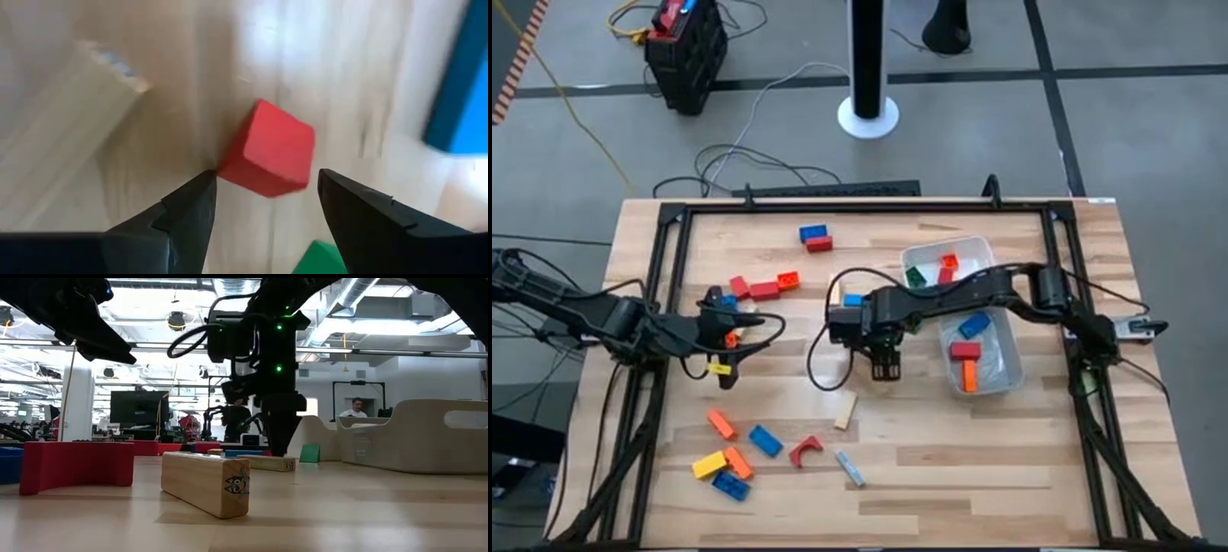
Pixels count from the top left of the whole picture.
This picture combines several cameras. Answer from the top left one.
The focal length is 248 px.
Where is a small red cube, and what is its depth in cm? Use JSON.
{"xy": [269, 160], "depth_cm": 9.2}
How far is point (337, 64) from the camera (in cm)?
10.4
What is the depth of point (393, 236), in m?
0.061
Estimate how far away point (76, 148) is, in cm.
9.1
